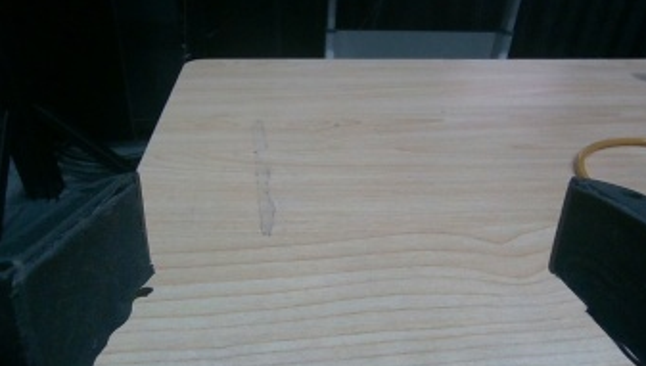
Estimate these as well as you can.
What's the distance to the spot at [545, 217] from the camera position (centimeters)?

roughly 24.2 centimeters

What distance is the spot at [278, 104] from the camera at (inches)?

roughly 14.9 inches

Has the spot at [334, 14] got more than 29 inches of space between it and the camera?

yes

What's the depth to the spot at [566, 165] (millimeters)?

roughly 298 millimeters

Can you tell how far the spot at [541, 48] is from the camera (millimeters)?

roughly 2217 millimeters

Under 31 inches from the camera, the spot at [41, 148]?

no

